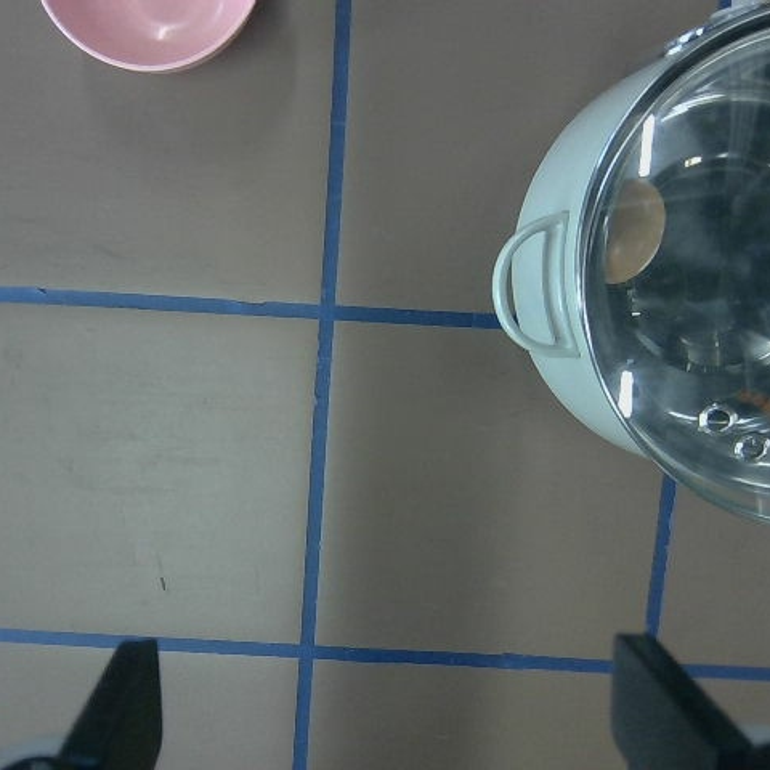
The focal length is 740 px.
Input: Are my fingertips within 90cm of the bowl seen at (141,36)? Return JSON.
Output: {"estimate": true}
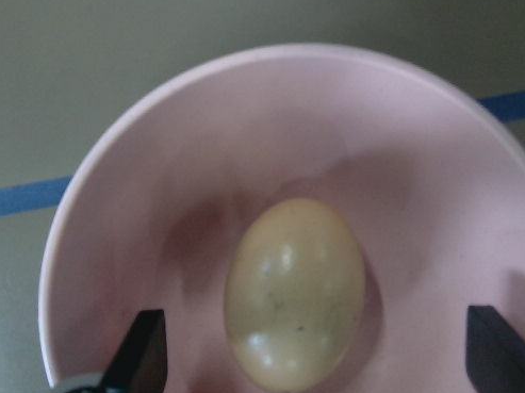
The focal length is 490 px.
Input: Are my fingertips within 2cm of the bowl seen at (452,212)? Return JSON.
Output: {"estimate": false}
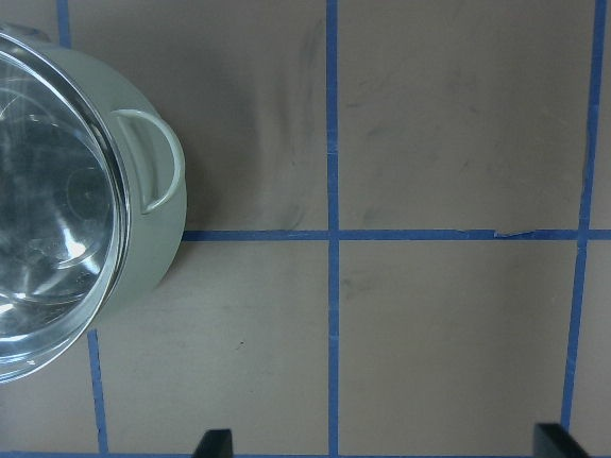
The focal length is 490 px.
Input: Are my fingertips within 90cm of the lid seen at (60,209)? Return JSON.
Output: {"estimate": true}
